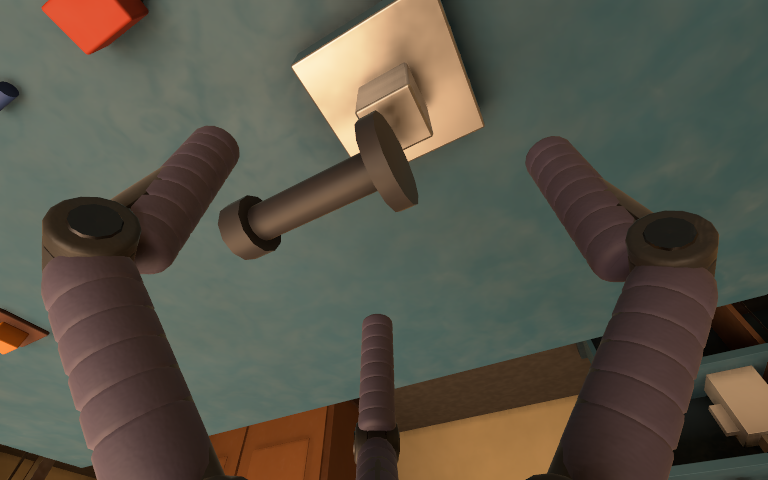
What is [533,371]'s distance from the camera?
2113 millimetres

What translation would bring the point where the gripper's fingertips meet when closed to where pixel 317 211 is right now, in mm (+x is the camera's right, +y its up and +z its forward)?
(-35, 9, 64)

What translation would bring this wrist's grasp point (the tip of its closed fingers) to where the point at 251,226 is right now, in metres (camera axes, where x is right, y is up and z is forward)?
(-0.074, 0.001, 0.073)

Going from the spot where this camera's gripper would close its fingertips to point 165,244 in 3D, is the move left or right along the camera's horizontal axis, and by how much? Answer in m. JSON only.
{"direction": "left", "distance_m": 0.043}

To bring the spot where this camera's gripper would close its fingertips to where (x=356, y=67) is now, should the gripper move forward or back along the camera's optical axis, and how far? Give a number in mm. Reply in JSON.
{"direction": "forward", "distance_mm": 103}

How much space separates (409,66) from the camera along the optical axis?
0.764 feet

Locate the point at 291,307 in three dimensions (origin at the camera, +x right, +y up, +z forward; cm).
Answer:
(-11.4, -8.3, 44.4)

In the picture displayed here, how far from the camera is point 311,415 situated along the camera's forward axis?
2.083 metres

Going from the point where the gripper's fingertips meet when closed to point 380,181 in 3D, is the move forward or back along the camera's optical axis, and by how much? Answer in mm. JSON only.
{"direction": "forward", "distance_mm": 35}

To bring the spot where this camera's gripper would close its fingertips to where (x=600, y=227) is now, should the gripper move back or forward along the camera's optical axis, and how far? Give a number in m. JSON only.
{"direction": "back", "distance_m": 0.052}

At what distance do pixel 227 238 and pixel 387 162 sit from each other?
0.102m

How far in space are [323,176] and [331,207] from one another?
1.7 cm

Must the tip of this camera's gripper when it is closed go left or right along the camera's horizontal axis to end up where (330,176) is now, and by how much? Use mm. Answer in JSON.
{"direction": "left", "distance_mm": 27}

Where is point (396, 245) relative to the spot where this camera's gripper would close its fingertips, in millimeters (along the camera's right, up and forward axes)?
(14, -12, 246)

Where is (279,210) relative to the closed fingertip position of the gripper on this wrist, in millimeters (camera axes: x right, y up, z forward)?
(-56, 10, 66)

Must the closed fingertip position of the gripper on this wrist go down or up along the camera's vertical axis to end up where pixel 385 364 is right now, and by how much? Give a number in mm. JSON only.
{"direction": "down", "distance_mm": 56}

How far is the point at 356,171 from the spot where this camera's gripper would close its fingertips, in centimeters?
6.0

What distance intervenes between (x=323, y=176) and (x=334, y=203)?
0.015m

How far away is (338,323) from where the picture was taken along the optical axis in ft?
1.530

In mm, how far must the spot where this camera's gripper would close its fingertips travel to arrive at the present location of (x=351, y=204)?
214
